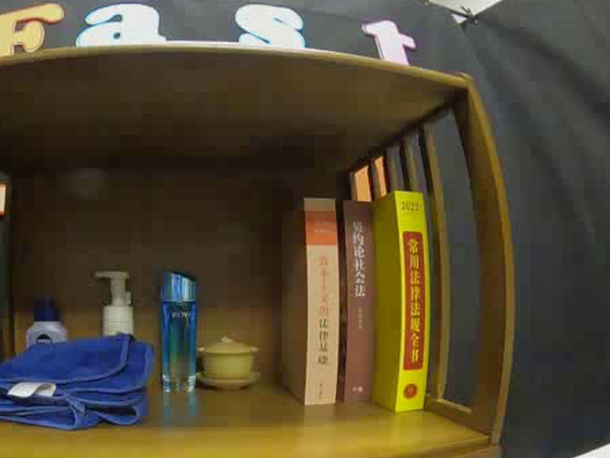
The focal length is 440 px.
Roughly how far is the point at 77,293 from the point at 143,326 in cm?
11.9

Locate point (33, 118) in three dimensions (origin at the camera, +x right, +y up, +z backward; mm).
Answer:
(-287, 159, -418)

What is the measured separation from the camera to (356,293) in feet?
1.769

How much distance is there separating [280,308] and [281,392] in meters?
0.164

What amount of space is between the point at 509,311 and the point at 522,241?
898mm

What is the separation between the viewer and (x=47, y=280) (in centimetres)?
58.6

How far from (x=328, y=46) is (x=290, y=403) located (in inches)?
41.65

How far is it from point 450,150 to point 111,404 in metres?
1.030

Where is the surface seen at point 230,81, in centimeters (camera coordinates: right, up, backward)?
(-6.2, 16.8, -41.4)

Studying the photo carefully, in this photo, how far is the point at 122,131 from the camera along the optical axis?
50.5 cm

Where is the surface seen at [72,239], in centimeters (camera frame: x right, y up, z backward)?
(-35.3, -1.0, -61.2)

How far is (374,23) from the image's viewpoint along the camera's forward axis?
3.839 ft

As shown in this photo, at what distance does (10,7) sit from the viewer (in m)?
0.980

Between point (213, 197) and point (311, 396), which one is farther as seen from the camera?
point (213, 197)

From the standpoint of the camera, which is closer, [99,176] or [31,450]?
[31,450]

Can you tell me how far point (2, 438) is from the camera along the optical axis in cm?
27.9

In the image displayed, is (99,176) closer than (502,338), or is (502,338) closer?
(502,338)

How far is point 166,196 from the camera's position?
674 millimetres

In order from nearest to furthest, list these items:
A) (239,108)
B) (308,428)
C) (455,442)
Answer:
(455,442), (308,428), (239,108)

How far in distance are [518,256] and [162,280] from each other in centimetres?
98.2

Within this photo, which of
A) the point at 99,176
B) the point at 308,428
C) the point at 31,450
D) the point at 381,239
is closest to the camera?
the point at 31,450

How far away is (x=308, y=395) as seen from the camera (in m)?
0.497

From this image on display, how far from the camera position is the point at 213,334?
647mm
